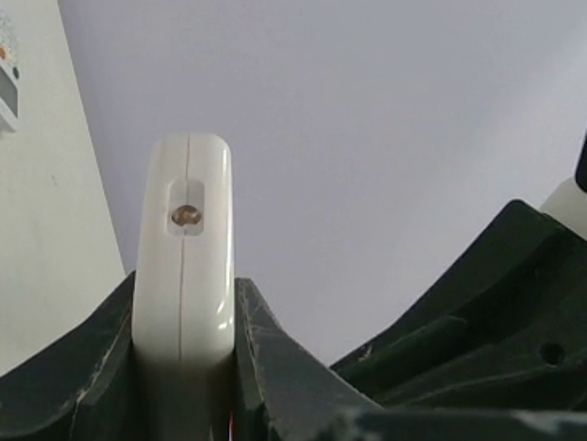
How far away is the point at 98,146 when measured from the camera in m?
0.861

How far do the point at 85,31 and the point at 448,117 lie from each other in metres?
0.519

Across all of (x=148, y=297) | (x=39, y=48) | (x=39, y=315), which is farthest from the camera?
(x=39, y=48)

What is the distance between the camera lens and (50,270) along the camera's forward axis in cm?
56.8

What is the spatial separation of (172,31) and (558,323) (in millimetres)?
752

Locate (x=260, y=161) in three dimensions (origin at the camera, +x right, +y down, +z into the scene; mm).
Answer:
(-46, -81, 862)

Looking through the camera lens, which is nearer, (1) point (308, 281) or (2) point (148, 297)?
(2) point (148, 297)

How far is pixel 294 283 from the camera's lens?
85.2cm

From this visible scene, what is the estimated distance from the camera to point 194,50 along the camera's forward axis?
87.2cm

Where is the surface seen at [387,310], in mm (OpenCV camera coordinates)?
(121, 118, 851)

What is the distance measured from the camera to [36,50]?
69.1cm

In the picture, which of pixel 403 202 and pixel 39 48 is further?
pixel 403 202

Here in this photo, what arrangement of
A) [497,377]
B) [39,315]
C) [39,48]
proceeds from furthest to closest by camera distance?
[39,48] > [39,315] > [497,377]

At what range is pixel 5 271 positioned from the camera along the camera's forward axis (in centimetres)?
47.6

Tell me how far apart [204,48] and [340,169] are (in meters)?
0.253

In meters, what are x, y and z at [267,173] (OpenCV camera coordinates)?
(-0.037, -0.063, 0.861)

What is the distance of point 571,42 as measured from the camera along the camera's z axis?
0.878m

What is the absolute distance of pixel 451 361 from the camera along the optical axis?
9.14 inches

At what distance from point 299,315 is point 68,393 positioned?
0.778 m

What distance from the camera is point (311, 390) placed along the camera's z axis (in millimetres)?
85

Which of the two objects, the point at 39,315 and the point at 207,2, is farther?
the point at 207,2

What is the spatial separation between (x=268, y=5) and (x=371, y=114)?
209 mm

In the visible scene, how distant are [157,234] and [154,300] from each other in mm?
13
